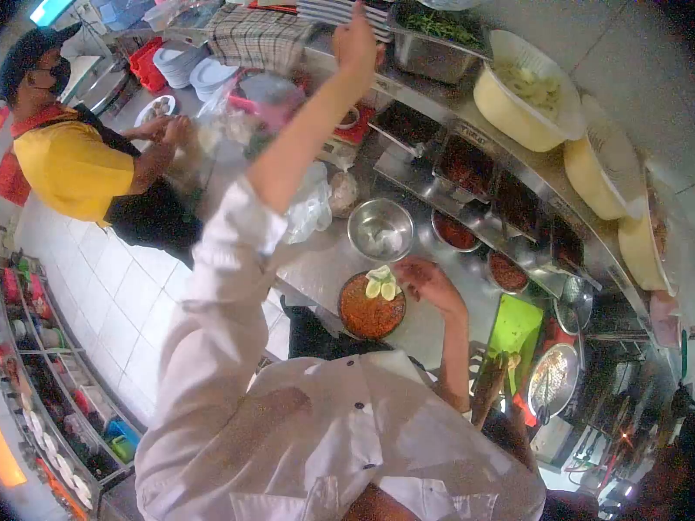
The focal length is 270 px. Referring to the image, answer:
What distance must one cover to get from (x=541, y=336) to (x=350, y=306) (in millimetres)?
666

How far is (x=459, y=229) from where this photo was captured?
71.0cm

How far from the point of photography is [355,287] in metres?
0.704

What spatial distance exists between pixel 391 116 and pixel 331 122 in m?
0.376

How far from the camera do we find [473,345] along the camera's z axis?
2.390 ft

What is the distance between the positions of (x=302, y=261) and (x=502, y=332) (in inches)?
25.72

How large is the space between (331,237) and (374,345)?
12.83 inches

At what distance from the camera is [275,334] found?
1501 mm

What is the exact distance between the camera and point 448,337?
1.418ft

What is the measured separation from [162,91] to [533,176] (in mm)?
1411

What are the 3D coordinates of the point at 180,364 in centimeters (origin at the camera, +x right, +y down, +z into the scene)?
(-14.4, 9.1, 18.7)

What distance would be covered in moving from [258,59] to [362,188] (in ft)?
1.449

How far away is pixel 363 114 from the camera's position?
749 mm

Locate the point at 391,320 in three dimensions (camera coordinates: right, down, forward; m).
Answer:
(0.118, 0.161, 0.696)

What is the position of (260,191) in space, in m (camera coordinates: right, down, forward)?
(-0.097, -0.078, 0.283)

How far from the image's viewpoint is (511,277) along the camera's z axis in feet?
2.267

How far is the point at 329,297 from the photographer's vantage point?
729 millimetres

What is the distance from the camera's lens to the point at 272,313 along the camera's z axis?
1548mm
